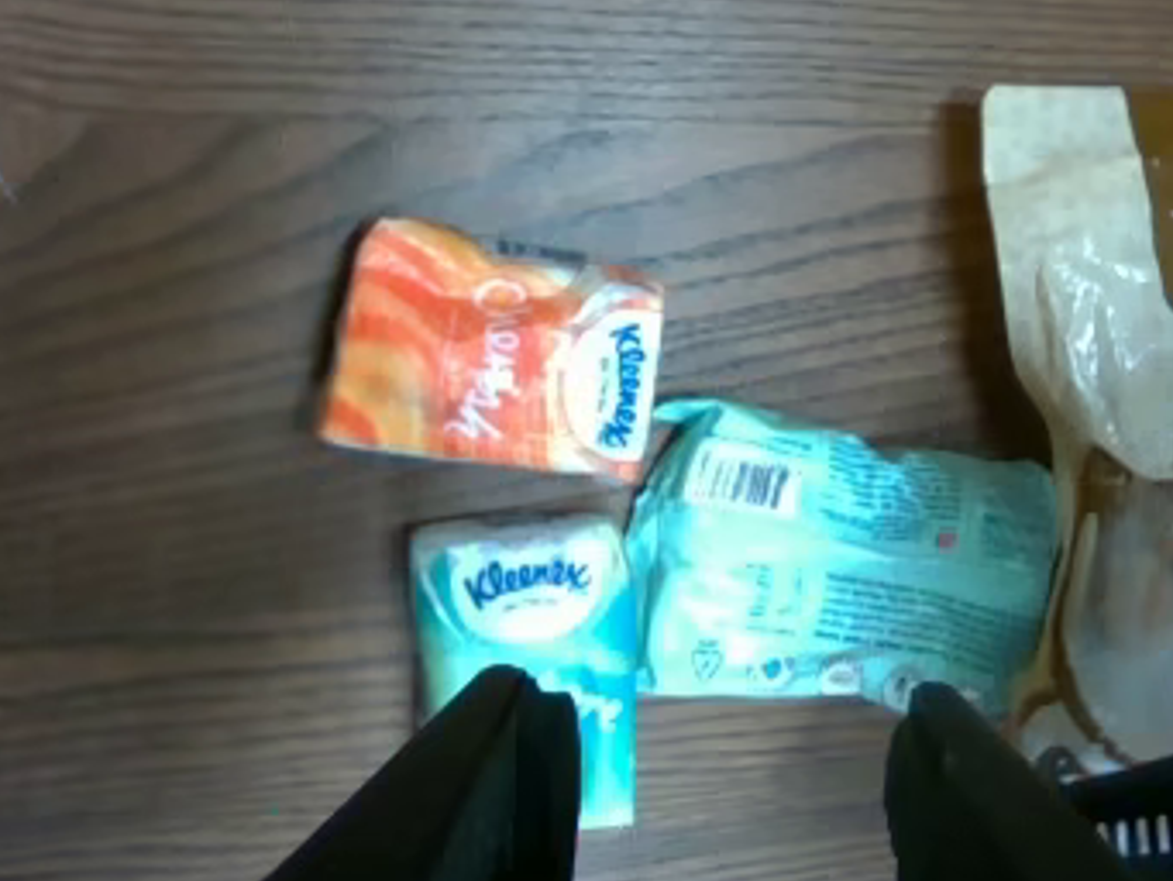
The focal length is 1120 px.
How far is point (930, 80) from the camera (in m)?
0.32
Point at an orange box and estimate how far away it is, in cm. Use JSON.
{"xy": [493, 369], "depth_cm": 25.7}
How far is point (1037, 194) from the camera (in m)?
0.30
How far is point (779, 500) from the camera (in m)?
0.29
